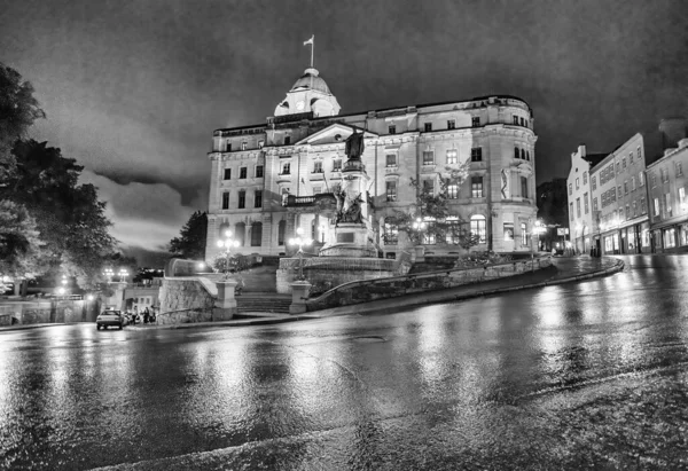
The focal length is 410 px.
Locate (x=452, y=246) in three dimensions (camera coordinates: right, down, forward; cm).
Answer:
(1273, 135, 4819)

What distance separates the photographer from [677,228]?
37.7 m

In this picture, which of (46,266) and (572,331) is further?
(46,266)

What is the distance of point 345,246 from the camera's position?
102 ft

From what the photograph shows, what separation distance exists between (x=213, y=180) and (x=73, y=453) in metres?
60.9

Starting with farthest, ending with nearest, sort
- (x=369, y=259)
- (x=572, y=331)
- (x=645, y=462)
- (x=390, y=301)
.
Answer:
(x=369, y=259)
(x=390, y=301)
(x=572, y=331)
(x=645, y=462)

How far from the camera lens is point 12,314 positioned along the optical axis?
34.8 metres

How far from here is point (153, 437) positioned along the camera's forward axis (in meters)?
3.67

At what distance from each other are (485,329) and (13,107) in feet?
76.5

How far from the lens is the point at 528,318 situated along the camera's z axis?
35.5 ft

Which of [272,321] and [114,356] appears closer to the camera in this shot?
[114,356]

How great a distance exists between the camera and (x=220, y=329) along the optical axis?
1521 centimetres

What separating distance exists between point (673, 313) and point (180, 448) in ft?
34.4

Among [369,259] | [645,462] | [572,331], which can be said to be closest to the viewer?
[645,462]

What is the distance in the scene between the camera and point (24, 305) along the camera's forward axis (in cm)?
3675

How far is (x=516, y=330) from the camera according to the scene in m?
9.01

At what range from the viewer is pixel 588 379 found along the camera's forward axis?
15.9 ft

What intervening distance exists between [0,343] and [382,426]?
15275 millimetres

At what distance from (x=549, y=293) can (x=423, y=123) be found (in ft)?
134

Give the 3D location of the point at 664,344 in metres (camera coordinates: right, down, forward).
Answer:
(4.94, 1.68, 6.32)

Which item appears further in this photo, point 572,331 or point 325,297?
point 325,297

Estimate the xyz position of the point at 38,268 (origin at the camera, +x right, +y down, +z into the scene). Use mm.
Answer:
(-23341, 2540, 31328)

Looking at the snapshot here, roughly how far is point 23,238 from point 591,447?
86.6ft
